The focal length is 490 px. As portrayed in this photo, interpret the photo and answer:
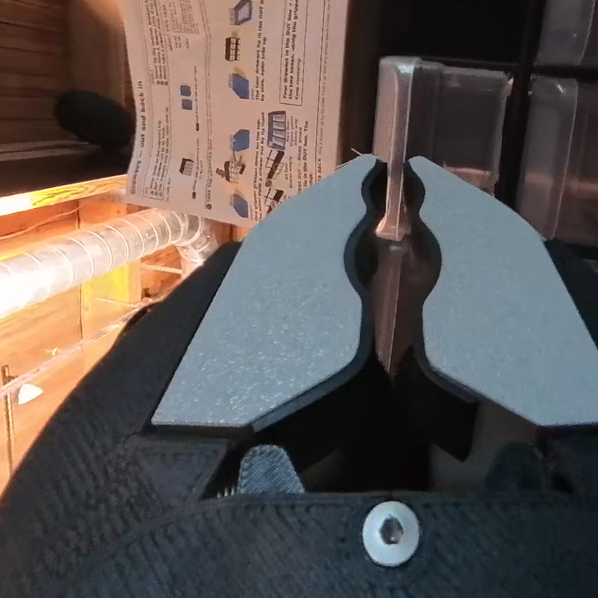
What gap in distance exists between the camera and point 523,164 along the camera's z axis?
0.144m

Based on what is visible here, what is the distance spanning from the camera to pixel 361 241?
9.6 cm

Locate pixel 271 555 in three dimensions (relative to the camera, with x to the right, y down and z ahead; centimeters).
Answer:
(-0.1, 2.4, 5.6)

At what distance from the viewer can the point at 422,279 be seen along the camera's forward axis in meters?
0.166

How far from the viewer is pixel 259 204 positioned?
0.544 m

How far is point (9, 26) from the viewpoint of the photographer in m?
2.777

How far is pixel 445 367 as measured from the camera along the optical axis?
0.071 meters

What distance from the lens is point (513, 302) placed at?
7.7cm

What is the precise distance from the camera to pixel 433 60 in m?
0.141

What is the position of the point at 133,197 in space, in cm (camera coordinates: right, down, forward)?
(-19.3, -13.4, 63.7)

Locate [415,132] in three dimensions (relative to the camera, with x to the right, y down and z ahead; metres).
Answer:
(0.037, -0.052, 0.140)

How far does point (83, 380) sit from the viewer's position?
0.080 metres
